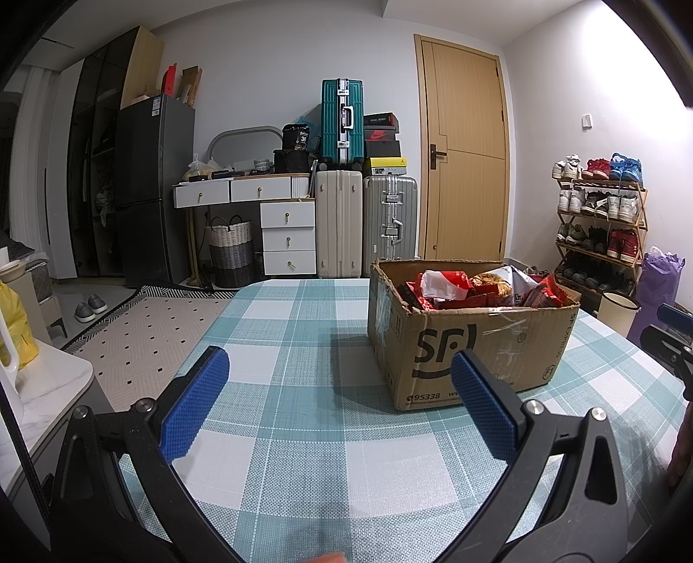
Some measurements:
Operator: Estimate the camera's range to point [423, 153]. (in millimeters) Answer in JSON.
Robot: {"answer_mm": 2029}
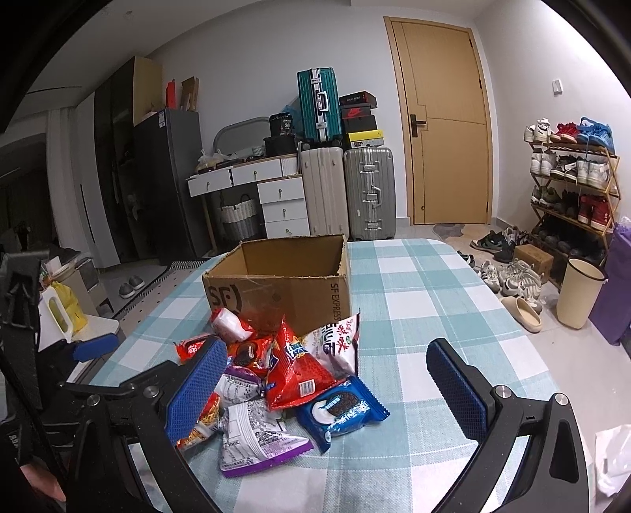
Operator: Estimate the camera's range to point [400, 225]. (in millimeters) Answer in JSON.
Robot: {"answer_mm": 2219}
